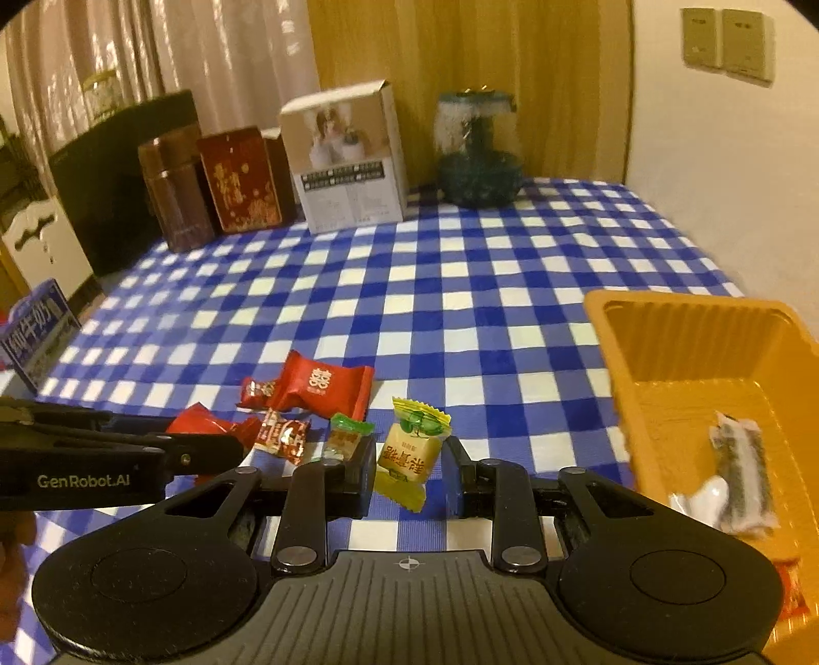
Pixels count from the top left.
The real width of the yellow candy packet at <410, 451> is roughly 2 centimetres.
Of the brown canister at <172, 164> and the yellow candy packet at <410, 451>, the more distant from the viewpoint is the brown canister.
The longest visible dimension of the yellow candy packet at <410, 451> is 4 centimetres.
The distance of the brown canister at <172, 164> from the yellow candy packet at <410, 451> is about 56 centimetres.
